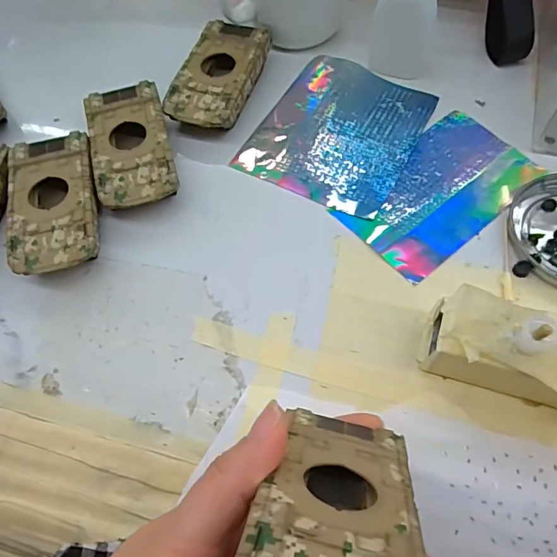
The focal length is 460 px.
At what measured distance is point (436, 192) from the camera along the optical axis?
29.1cm

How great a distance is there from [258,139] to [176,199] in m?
0.073

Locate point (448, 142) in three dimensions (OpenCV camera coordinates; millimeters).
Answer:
(115, -92, 312)

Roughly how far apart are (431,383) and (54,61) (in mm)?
527

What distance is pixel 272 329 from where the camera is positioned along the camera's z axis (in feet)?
0.843

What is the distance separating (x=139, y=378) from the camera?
24.8 cm

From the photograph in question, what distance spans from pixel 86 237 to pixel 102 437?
0.111m

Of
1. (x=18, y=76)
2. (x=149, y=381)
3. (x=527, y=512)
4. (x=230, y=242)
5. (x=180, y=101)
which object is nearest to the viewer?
(x=527, y=512)

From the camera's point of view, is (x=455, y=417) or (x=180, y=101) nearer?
(x=455, y=417)

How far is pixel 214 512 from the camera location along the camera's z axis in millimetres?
141

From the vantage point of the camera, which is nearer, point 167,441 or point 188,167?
point 167,441

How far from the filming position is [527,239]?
274 mm

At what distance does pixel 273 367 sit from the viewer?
9.67 inches

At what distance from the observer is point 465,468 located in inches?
8.58

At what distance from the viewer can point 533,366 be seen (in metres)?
0.207

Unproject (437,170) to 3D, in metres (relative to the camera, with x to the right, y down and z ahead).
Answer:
(0.104, -0.070, 0.300)

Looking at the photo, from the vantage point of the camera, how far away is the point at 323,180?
302 mm

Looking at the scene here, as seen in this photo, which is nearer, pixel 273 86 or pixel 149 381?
pixel 149 381

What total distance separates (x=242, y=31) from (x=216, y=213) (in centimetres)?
14.8

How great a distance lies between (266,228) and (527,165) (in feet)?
0.570

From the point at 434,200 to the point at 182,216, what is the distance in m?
0.160

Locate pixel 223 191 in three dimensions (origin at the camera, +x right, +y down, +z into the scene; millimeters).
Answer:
(-36, -57, 302)

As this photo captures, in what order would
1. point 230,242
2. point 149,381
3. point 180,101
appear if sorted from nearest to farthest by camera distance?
point 149,381
point 230,242
point 180,101
